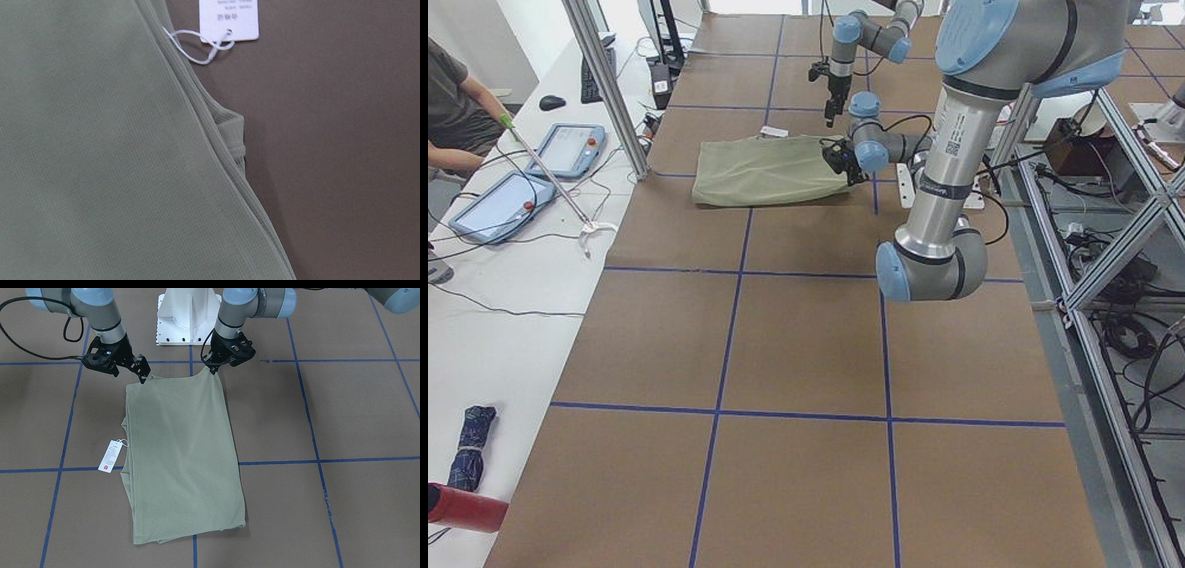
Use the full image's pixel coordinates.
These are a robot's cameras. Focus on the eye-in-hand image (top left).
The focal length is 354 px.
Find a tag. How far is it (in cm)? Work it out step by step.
Location: (229, 10)
Edge pixels: (199, 16), (257, 14)
Apparent size = √((257 - 199)² + (16 - 14)²) = 58 px
True size ≈ 4.1 cm
Depth = focal length · true size / apparent size = 354 · 4.1 / 58 = 25.0 cm
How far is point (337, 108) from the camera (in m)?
0.237
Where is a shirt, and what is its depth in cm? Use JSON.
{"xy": [86, 179], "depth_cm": 24.5}
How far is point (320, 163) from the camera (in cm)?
23.6
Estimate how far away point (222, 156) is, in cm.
23.2
